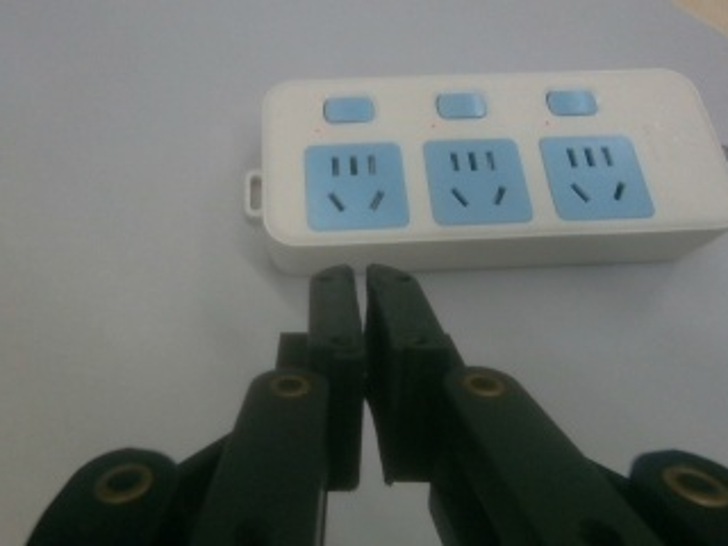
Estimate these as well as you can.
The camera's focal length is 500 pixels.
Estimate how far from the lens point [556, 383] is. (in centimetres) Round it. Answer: Its depth is about 19 centimetres.
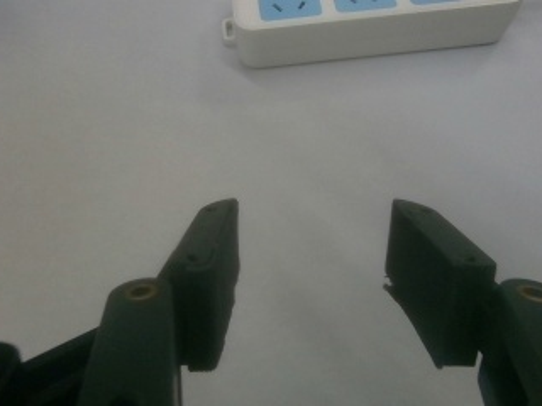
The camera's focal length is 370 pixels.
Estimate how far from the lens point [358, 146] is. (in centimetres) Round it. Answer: Its depth is about 20 centimetres.
